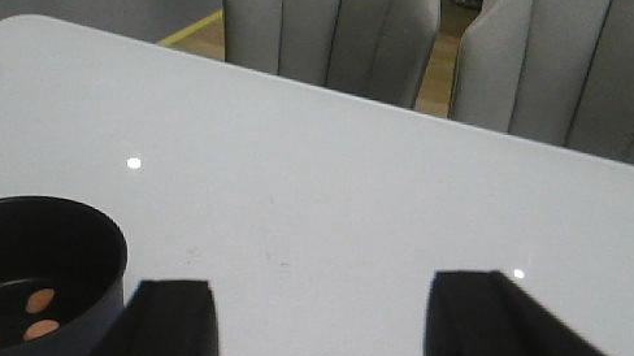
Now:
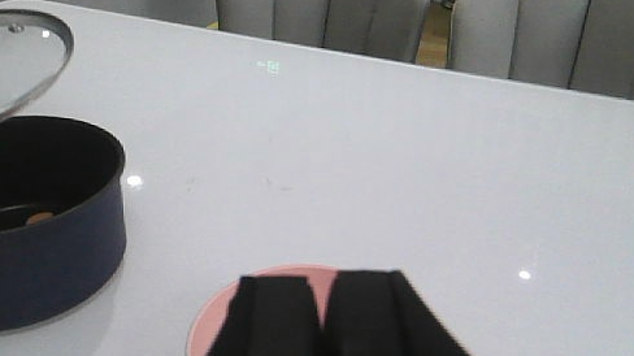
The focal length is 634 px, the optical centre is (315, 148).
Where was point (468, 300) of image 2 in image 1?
out of view
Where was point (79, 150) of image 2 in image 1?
[81, 233]
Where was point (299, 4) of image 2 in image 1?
[306, 21]
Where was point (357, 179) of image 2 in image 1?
[353, 253]
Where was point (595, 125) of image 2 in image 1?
[591, 195]
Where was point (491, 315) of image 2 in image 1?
out of view
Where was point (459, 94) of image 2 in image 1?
[459, 149]
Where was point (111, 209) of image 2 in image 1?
[109, 312]
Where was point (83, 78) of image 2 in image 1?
[87, 113]
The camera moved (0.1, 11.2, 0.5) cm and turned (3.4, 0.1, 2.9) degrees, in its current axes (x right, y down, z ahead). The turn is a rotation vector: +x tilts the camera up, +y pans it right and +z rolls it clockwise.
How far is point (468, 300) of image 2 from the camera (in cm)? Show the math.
Same point in image 1: out of view, so can't triangulate
Depth by eye ≈ 48.8 cm
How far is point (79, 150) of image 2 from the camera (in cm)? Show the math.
Same point in image 1: (81, 233)
Lens distortion: small
Without the rotation = (81, 233) rotated by (-3.4, -0.1, -2.9) degrees = (83, 284)
Shift in y = 284 - 150 = 134 px
Pixels from centre = 284 - 148 = 136 px
Depth = (focal length · move down - pixels from centre · move ahead) / shift = (634 · 11.2 - 136 · 0.5) / 134 = (7100.8 - 68) / 134 = 7032.8 / 134 = 52.5 cm
